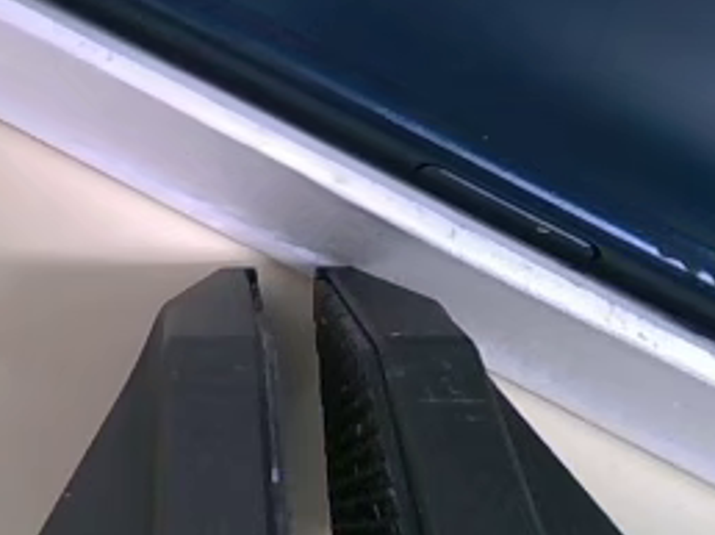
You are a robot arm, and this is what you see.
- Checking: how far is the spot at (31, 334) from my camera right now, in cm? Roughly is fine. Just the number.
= 10
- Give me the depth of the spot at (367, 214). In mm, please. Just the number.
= 91
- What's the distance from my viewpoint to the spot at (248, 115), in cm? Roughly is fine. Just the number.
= 9
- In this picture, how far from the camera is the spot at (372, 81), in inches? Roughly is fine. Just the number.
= 4
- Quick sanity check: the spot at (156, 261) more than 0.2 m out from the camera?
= no
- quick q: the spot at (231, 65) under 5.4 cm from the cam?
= no
